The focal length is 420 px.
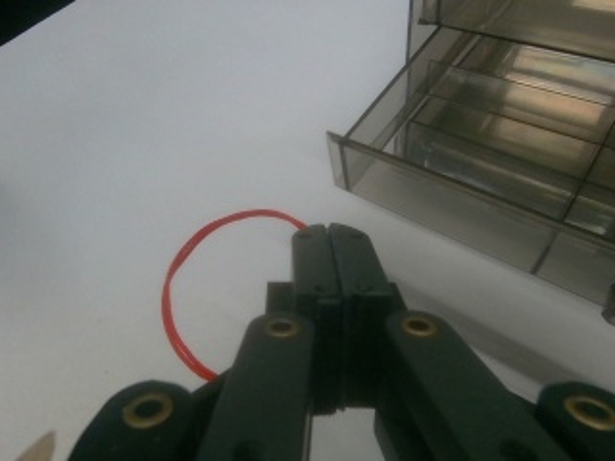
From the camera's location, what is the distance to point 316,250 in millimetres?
98

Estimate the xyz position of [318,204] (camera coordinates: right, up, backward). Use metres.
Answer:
(0.005, 0.013, -0.216)

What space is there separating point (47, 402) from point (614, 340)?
0.228 m

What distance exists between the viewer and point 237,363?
6.2 cm

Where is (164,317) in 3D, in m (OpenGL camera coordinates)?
(-0.066, -0.040, -0.189)

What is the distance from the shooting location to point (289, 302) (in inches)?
3.38

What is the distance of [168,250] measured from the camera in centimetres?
21.1

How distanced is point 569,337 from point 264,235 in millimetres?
135

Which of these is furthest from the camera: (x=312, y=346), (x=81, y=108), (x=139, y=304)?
(x=81, y=108)

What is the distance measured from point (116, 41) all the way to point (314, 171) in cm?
24.3

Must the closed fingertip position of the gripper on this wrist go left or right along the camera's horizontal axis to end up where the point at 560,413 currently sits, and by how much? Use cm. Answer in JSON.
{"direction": "right", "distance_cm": 2.9}

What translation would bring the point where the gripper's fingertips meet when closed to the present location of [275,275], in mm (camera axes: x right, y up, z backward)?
(-19, -14, -81)

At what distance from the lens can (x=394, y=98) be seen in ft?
0.565

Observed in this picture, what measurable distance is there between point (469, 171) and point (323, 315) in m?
0.152

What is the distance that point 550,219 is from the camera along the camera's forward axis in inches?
4.57

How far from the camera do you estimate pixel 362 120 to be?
152 mm

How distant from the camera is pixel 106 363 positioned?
0.179 meters

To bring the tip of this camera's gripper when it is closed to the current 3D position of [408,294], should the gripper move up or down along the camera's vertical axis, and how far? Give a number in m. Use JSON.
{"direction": "down", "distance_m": 0.021}

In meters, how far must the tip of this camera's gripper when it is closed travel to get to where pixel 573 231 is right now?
0.067

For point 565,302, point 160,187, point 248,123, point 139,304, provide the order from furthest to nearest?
1. point 248,123
2. point 160,187
3. point 139,304
4. point 565,302

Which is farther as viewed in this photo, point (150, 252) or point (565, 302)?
point (150, 252)

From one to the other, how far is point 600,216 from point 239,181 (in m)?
0.171

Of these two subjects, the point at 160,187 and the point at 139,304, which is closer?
the point at 139,304

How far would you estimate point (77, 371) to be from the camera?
0.586 ft

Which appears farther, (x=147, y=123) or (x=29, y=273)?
(x=147, y=123)

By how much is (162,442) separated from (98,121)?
0.286 m

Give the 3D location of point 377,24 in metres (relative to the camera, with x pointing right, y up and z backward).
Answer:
(0.051, 0.151, -0.306)
